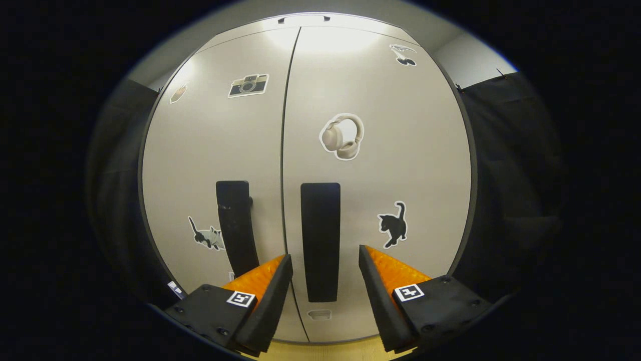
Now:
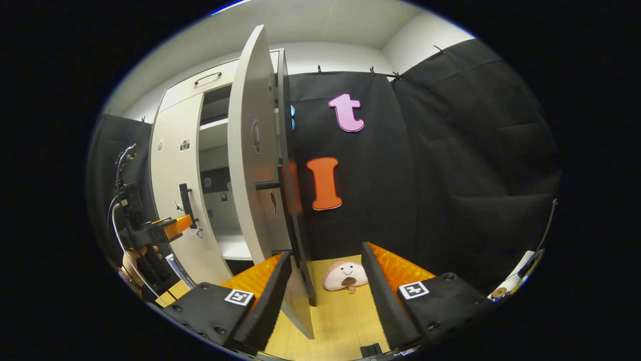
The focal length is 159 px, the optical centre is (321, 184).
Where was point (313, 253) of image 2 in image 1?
hidden
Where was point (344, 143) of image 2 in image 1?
hidden
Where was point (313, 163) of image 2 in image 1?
hidden
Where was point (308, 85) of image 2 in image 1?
hidden
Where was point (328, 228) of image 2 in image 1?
hidden
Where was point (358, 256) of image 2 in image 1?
hidden
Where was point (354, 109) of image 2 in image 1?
hidden
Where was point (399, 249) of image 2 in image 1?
hidden
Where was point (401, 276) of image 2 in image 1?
on the gripper
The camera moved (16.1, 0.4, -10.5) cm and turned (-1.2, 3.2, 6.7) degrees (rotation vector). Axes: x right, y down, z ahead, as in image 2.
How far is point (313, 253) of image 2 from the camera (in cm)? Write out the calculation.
Same point in image 1: hidden, so can't triangulate
Estimated depth: about 50.0 cm
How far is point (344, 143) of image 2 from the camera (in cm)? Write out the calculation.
Same point in image 1: hidden, so can't triangulate
Estimated depth: about 47.8 cm
